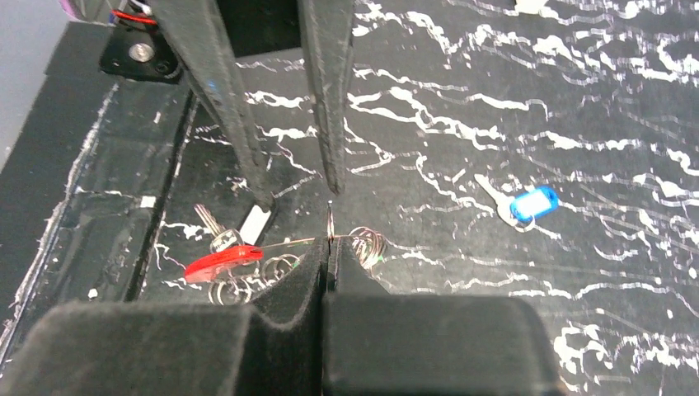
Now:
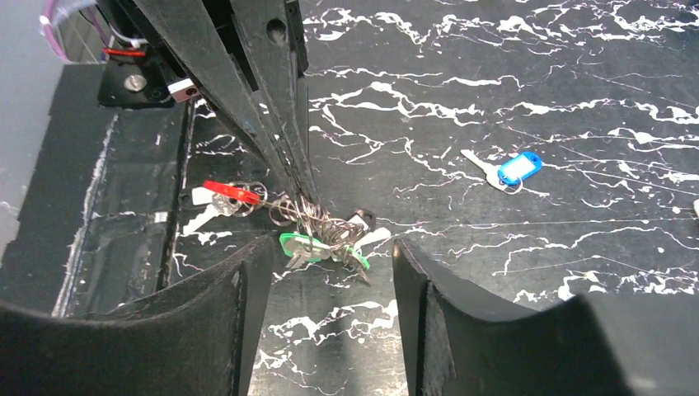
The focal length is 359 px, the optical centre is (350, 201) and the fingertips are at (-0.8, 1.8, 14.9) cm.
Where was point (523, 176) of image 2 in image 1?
[536, 213]
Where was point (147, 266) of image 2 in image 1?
[125, 252]
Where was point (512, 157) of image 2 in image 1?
[527, 190]
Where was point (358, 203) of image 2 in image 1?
[358, 217]
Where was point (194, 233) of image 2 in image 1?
[180, 224]
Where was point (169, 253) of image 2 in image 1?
[151, 241]
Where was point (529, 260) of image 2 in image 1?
[528, 304]
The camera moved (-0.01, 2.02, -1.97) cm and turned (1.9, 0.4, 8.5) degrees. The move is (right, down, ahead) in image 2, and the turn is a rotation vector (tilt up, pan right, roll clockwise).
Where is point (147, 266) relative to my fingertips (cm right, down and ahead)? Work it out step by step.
In image 1: (125, 252)
Lens distortion: small
Corrected for the turn = (125, 252) rotated by (-1.9, -0.4, -8.5) degrees = (131, 298)
Shift in y = 298 − 266 = 32 px
Pixels from centre = 298 − 201 = 97 px
Depth = (focal length × move down − pixels from centre × move ahead) ÷ shift = (359 × 2.02 − 97 × (-1.97)) ÷ 32 = (725.18 − (-191.09)) ÷ 32 = 916.27 ÷ 32 = 28.6 cm
Right of the camera ≈ -16.4 cm
Down from the camera ≈ 5.2 cm
From the fingertips = (right, down, depth) − fingertips = (-16.4, 5.2, 28.6) − (-0.8, 1.8, 14.9) = (-15.6, 3.4, 13.7) cm
Between the fingers? no
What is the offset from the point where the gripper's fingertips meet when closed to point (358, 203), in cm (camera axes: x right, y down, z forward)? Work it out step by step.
In image 1: (358, 217)
Lens distortion: small
Corrected for the turn = (358, 217) rotated by (-1.9, -0.4, -8.5) degrees = (359, 228)
Shift in y = 228 − 203 = 25 px
Pixels from centre = 228 − 201 = 27 px
Depth = (focal length × move down − pixels from centre × move ahead) ÷ shift = (359 × 2.02 − 27 × (-1.97)) ÷ 25 = (725.18 − (-53.19)) ÷ 25 = 778.37 ÷ 25 = 31.1 cm
Right of the camera = (x − centre x) × depth ÷ focal length = (358 − 350) × 31.1 ÷ 359 = 0.7 cm
Down from the camera = (y − centre y) × depth ÷ focal length = (203 − 201) × 31.1 ÷ 359 = 0.2 cm
From the fingertips = (right, down, depth) − fingertips = (0.7, 0.2, 31.1) − (-0.8, 1.8, 14.9) = (1.5, -1.6, 16.2) cm
Between the fingers? no
